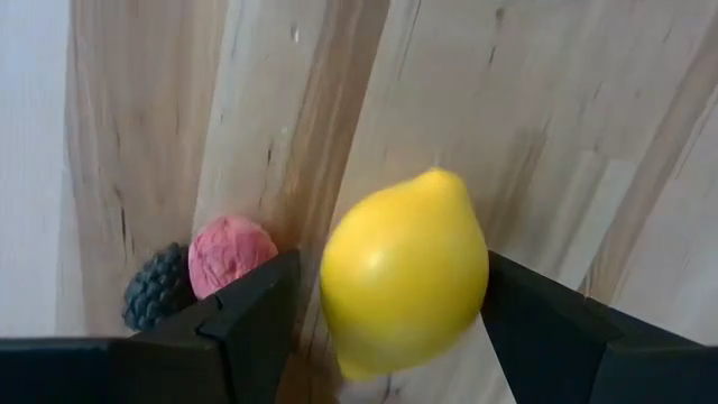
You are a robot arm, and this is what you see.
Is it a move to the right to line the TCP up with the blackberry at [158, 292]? No
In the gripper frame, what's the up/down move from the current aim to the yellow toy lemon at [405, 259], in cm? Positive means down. -1.5
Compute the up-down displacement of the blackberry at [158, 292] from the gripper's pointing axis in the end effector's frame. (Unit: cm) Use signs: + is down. 0.6
